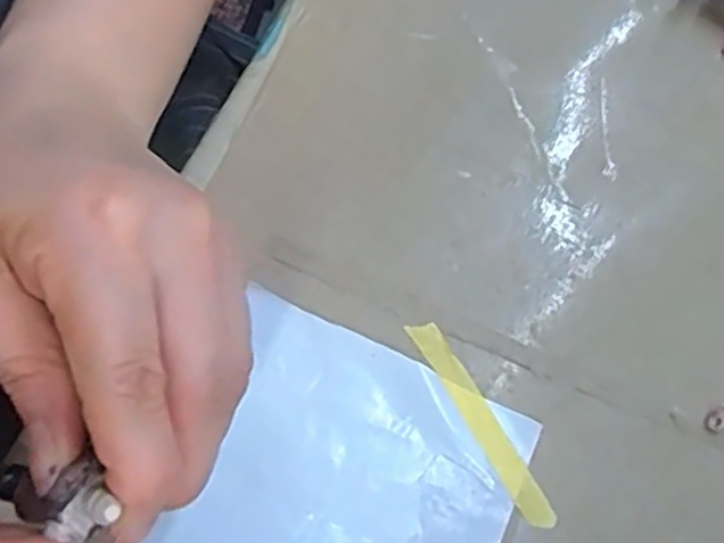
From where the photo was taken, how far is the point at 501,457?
11.25 inches

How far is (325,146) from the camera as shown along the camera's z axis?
31.3 centimetres

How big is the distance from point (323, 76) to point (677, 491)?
206mm

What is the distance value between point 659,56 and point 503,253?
0.374ft

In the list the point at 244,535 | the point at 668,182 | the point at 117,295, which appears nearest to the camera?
the point at 117,295

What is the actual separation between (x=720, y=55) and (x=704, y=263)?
93 mm

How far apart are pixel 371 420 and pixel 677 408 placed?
0.369 ft

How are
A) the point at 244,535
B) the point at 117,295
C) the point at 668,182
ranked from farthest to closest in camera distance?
the point at 668,182, the point at 244,535, the point at 117,295

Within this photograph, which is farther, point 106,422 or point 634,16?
point 634,16

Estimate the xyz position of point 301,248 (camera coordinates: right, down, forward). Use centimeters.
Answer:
(-2.2, -1.0, 30.3)

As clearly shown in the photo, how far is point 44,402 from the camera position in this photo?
20.5 cm

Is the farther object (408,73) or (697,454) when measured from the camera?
(408,73)

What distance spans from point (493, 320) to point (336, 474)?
0.079 meters

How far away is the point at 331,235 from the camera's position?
12.02 inches

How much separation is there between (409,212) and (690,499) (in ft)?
0.477

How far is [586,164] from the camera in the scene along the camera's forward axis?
311 mm

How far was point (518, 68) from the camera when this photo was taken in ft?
1.052

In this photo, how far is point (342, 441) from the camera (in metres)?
0.290

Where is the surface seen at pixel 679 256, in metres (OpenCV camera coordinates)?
(0.125, -0.006, 0.304)

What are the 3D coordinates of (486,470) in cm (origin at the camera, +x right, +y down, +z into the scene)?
(4.5, 6.9, 28.5)

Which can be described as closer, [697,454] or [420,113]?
[697,454]

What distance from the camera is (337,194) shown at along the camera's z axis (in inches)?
12.19

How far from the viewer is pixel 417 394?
11.41 inches
